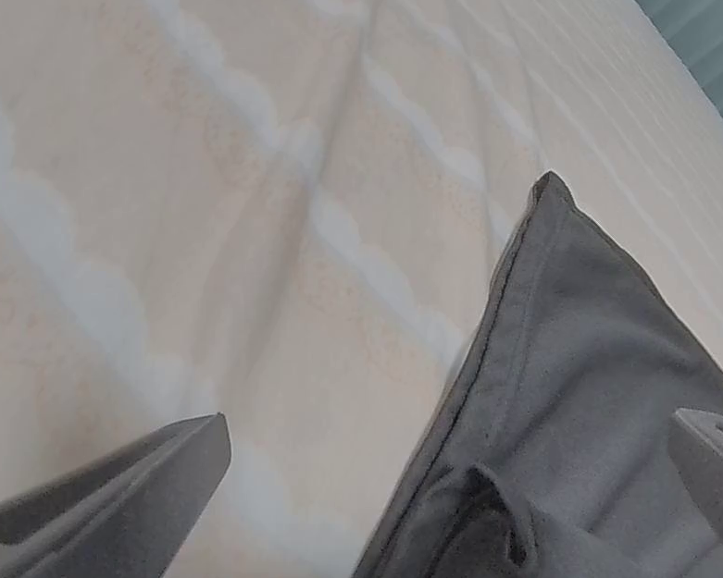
The camera sees the spot at (614, 86) at a depth of 413 mm.
The camera sees the spot at (317, 566) at a depth of 117 mm.
The camera sees the spot at (18, 343) at a depth of 97 mm.
